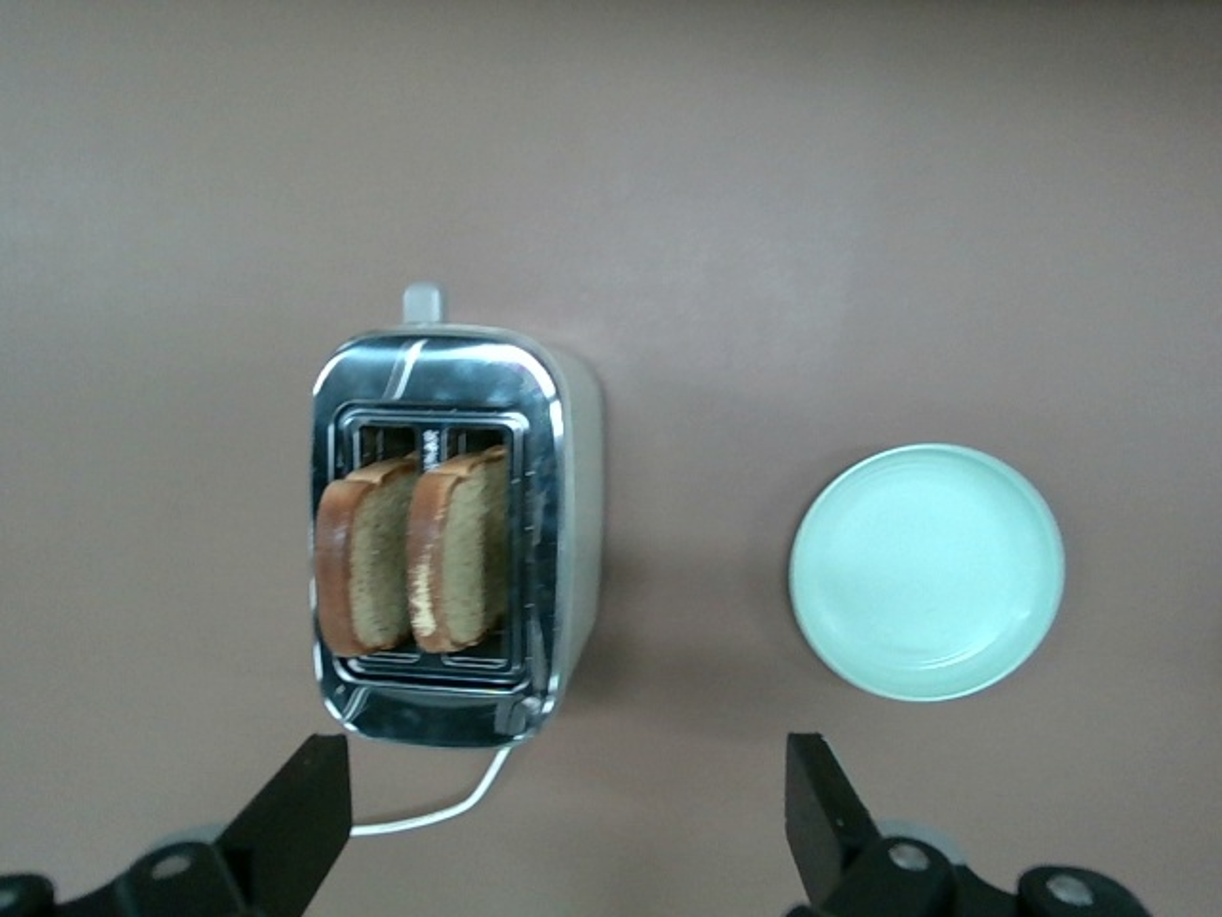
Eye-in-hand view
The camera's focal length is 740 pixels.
In the depth comparison of the slice located at column 363, row 511 and the blue plate, the closer one is the slice.
Side to side, the width of the blue plate is about 0.201 m.
The estimated distance from the slice located at column 363, row 511 to the blue plate located at column 927, row 564 is 0.418 m.
